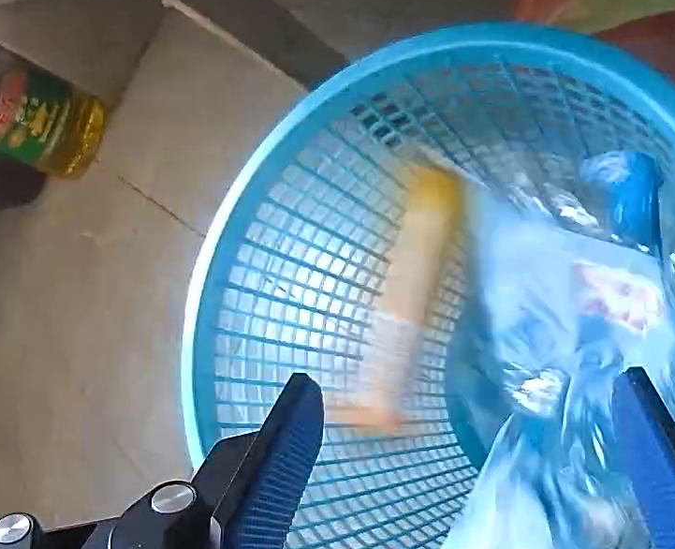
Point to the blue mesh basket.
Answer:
(268,284)

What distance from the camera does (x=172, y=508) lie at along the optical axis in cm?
7.4

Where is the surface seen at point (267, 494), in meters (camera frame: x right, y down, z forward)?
(-0.013, 0.035, 0.089)

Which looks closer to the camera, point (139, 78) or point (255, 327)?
point (255, 327)

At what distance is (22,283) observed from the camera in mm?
1031

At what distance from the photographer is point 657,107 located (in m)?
0.160

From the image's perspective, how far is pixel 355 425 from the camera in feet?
0.988

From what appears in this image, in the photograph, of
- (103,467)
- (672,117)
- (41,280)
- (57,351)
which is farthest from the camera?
(41,280)

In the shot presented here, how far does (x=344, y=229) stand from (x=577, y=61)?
16.3 centimetres

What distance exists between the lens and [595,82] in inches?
7.24

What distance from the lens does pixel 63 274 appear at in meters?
0.901

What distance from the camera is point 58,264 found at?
92.4cm

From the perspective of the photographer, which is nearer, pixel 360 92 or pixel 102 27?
pixel 360 92

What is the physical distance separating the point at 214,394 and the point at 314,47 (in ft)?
0.905

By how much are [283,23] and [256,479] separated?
1.229 feet

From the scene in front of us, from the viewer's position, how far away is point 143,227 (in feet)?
2.473

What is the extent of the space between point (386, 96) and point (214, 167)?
0.444 meters

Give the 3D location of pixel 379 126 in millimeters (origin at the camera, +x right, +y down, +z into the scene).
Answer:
(20, -75, 288)
